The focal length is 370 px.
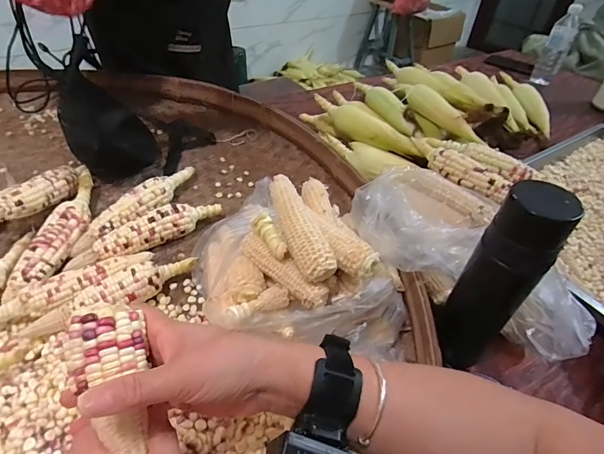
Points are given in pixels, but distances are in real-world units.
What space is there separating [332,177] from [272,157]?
14.5 centimetres

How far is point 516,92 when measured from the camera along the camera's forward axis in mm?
1096

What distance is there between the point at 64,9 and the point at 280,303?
52.5 cm

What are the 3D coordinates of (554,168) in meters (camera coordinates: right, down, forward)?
(0.547, -0.126, 0.806)

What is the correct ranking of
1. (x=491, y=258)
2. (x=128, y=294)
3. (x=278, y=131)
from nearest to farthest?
1. (x=491, y=258)
2. (x=128, y=294)
3. (x=278, y=131)

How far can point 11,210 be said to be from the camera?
1.735ft

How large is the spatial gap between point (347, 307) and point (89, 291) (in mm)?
305

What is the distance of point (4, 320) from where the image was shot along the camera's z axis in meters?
0.430

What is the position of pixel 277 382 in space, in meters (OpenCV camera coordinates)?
(-0.017, 0.108, 0.258)

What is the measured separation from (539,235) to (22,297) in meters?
0.549

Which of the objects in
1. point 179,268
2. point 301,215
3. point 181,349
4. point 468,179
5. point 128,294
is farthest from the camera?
point 468,179

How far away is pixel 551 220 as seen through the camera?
0.303m

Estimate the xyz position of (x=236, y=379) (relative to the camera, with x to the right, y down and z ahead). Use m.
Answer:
(-0.044, 0.101, 0.248)

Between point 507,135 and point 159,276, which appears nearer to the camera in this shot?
point 159,276

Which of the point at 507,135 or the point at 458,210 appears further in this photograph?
the point at 507,135

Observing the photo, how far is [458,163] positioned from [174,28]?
638mm

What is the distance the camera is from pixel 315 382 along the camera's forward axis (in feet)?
0.868

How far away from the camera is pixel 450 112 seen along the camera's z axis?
760mm

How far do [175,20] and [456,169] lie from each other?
0.638 meters

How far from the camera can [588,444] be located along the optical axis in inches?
10.27

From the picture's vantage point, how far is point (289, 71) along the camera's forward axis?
2.659 meters

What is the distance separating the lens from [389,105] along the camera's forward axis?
0.821 m

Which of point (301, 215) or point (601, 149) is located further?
point (601, 149)
